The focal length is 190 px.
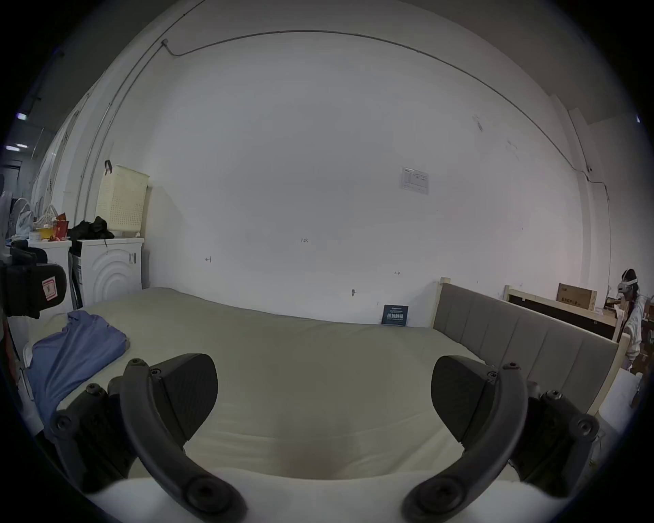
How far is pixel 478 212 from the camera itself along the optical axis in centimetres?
117.1

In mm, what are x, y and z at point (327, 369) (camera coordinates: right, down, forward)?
(3, 385, 620)

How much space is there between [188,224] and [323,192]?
961 mm

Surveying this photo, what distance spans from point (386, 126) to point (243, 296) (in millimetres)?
1507

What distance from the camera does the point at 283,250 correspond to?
1.145 meters

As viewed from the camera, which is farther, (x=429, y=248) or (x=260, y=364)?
(x=429, y=248)

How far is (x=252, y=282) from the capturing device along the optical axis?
3.768ft

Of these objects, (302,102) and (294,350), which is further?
(302,102)

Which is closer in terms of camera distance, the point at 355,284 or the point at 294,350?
the point at 294,350

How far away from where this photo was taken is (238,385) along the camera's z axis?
449mm

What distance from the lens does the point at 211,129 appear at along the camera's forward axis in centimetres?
105.7

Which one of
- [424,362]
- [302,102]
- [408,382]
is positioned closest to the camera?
[408,382]

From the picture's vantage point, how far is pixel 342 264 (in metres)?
1.164

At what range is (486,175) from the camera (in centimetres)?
115.0

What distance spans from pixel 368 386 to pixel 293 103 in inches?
65.89

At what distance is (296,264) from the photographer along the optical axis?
1152mm

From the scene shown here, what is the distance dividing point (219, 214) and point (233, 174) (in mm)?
285

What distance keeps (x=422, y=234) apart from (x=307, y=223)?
2.459ft

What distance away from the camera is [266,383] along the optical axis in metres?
0.490

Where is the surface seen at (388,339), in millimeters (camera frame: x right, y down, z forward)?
(314, 402, 912)

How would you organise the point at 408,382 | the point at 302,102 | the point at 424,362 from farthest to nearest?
the point at 302,102, the point at 424,362, the point at 408,382

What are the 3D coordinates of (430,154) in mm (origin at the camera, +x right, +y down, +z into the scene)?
(744, -777, 1130)

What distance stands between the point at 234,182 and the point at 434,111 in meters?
1.637
